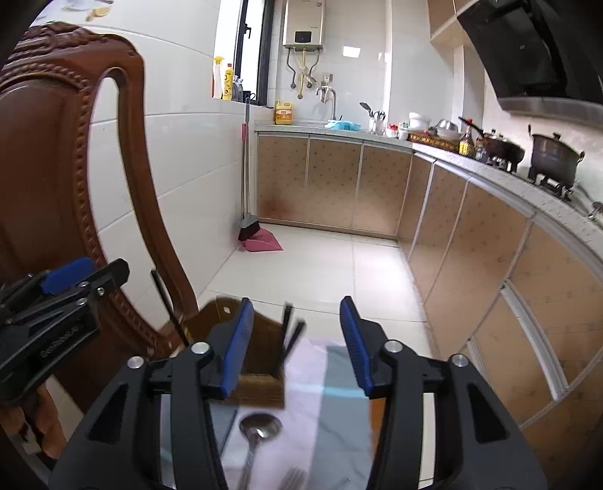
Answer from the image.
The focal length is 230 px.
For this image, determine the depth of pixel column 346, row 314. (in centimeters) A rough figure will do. It's roughly 11 centimeters from the lens.
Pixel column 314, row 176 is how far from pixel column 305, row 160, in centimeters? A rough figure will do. 14 centimeters
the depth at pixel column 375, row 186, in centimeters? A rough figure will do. 157 centimeters or so.
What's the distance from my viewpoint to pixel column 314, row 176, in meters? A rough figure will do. Roughly 1.63 meters from the viewpoint.
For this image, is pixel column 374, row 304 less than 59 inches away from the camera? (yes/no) Yes
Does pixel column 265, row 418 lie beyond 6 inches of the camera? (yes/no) Yes
